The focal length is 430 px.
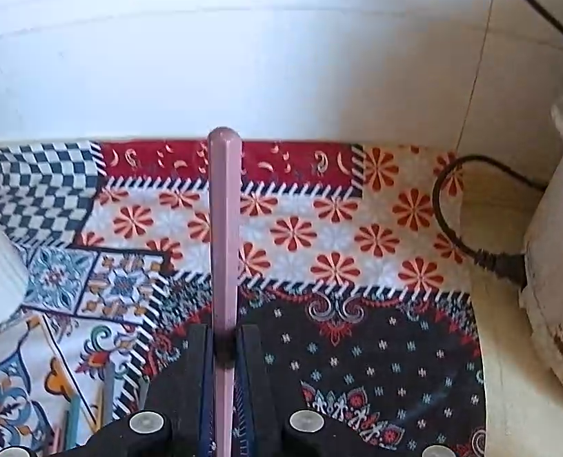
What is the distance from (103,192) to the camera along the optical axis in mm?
408

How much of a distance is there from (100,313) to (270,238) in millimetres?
155

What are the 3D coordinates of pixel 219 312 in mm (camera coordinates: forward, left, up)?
(110, 16, -22)

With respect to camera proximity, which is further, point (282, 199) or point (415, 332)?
point (282, 199)

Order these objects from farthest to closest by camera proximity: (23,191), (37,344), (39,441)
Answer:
(23,191)
(37,344)
(39,441)

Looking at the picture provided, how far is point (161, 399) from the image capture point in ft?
0.282

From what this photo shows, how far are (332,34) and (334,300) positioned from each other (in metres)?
0.206

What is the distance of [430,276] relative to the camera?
343mm

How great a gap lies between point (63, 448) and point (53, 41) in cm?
33.9

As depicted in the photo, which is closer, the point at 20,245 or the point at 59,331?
the point at 59,331

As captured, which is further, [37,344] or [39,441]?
[37,344]

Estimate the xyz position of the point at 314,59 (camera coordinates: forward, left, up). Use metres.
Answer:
(0.325, -0.029, 0.135)

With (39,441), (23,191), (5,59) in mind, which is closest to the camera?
(39,441)

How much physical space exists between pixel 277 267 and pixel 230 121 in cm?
13.8

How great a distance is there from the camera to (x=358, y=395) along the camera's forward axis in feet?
0.907

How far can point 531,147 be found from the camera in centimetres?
35.8

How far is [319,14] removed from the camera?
0.296m

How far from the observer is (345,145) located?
381mm

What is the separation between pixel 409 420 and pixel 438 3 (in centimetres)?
30.0

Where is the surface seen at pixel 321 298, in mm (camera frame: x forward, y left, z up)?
(327, -31, -53)

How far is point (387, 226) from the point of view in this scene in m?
0.380

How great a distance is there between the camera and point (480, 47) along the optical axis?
29.8 cm

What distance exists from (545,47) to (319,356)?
0.311 meters
